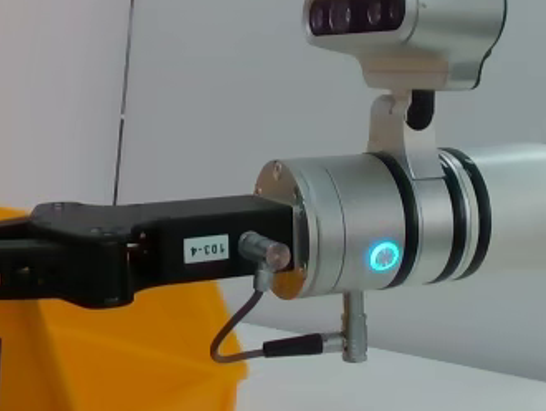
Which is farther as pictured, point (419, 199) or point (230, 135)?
point (230, 135)

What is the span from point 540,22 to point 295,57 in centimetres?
20.1

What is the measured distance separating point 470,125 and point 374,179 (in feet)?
1.307

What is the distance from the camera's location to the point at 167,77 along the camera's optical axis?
89.5 cm

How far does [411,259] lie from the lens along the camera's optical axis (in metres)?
0.448

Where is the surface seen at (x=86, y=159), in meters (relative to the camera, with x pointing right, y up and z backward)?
(-0.162, 0.040, -0.871)

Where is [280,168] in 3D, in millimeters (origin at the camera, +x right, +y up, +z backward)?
(3, 16, -444)

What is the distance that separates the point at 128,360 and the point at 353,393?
0.720 ft

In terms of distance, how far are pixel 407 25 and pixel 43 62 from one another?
0.453 meters

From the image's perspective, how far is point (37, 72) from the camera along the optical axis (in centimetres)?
78.1

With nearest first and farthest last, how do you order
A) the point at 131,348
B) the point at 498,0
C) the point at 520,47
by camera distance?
the point at 498,0 → the point at 131,348 → the point at 520,47

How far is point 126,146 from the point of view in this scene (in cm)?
91.4

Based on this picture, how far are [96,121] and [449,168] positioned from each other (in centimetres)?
48.2

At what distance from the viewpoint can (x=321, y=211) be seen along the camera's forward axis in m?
0.427

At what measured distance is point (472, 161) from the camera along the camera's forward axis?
468 mm

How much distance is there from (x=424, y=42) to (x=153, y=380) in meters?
0.237

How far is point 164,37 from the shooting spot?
89.3cm

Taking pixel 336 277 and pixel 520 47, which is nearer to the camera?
pixel 336 277

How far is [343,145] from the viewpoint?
85.2 centimetres

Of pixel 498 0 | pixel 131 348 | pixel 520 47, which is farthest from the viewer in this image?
pixel 520 47

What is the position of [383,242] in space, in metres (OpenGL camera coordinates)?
(0.048, -0.016, -0.438)

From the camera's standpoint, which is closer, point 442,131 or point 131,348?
point 131,348

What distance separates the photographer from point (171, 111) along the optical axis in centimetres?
89.7
